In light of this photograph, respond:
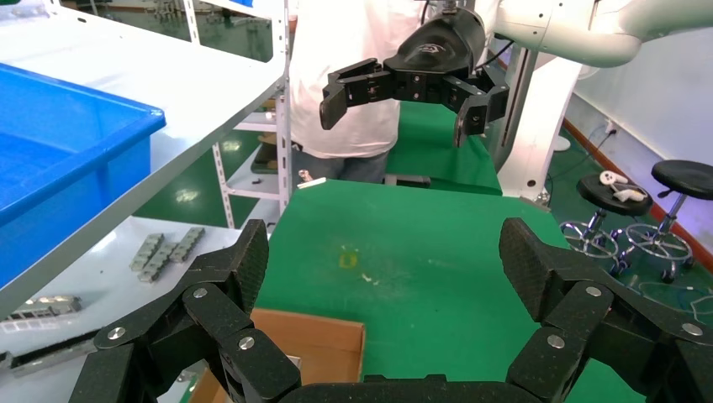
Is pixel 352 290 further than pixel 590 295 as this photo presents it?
Yes

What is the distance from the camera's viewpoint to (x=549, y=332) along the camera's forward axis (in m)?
0.09

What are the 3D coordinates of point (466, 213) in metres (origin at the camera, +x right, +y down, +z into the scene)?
(0.249, 0.017, 0.837)

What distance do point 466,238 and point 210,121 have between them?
532 mm

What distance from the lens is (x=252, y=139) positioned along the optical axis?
9.245 ft

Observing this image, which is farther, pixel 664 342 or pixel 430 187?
pixel 430 187

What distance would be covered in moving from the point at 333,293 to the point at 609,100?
3.26 meters

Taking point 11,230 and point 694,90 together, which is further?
point 694,90

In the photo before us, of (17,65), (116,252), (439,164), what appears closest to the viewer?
(17,65)

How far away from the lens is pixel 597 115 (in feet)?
10.05

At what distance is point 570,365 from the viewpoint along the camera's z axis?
0.254ft

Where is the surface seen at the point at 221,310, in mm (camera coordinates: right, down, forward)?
(-37, 28, 99)

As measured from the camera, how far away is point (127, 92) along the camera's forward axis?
1.724 feet

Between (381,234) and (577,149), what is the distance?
3131 millimetres

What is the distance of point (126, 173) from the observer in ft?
1.09

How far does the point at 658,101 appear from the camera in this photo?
240.8cm

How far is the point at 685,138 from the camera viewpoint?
2177mm

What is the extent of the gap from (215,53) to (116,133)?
1.486 feet

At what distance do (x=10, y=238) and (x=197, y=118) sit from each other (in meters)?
0.29

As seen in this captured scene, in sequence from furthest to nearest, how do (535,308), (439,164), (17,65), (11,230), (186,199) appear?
(186,199) → (439,164) → (17,65) → (11,230) → (535,308)

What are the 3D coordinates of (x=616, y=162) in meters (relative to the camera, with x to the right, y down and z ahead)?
(1.982, -0.335, 2.773)

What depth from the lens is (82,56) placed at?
1.940ft

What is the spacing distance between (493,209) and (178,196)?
1912 millimetres
